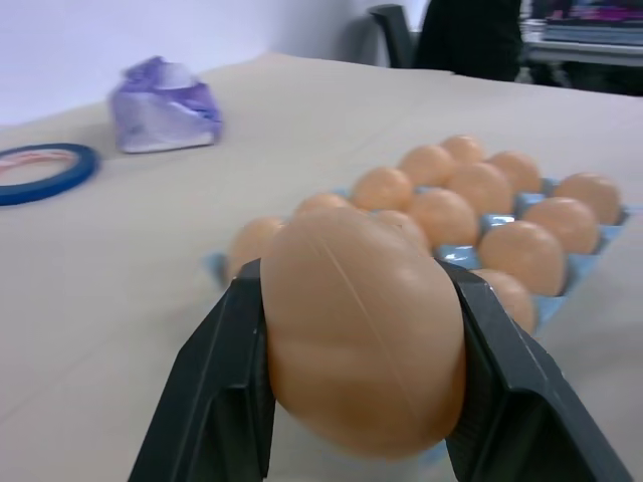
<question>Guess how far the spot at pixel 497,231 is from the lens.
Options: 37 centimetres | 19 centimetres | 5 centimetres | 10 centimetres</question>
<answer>19 centimetres</answer>
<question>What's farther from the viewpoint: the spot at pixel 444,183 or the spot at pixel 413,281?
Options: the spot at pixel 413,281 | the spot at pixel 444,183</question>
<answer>the spot at pixel 444,183</answer>
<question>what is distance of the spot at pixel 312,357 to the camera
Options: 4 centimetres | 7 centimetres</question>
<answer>7 centimetres</answer>
